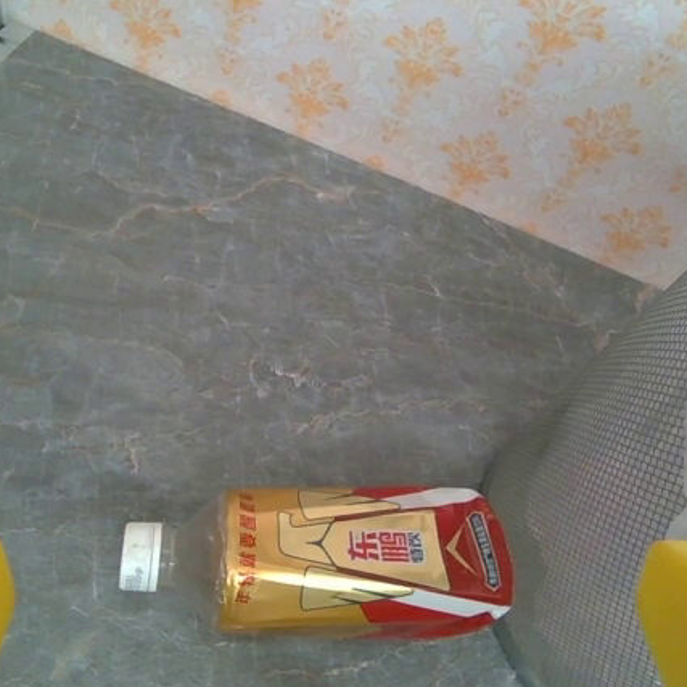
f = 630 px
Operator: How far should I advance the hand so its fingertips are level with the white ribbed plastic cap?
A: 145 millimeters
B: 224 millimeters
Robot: A
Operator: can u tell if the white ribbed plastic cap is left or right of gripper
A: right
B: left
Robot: B
